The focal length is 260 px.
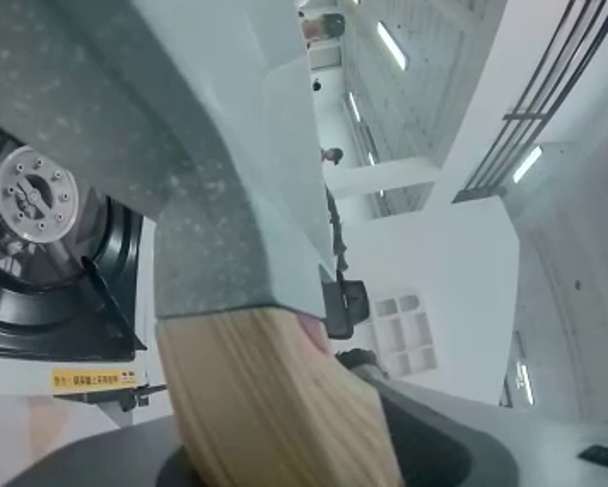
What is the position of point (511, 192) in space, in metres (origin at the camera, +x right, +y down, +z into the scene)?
(4.020, -1.045, 4.063)

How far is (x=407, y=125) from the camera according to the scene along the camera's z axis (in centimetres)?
366.4

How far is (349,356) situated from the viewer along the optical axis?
0.464 feet

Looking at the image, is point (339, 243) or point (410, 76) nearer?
point (339, 243)

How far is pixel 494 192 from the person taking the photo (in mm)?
3440

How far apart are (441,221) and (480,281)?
1.00 meters

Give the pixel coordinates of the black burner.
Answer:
(29, 204)

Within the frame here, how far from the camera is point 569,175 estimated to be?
276.1cm

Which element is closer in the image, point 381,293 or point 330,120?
point 381,293

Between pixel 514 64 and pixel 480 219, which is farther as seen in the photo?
pixel 480 219

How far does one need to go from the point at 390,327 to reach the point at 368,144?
3677mm

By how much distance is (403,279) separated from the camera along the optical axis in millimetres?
3106

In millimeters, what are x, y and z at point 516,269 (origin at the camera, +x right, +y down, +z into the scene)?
(2972, 350, 2906)

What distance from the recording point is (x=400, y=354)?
2.72 metres

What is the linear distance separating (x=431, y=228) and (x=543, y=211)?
2.64 meters

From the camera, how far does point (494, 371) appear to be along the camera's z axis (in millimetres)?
2496

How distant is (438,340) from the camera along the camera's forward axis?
2.74m

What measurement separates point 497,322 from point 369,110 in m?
4.55
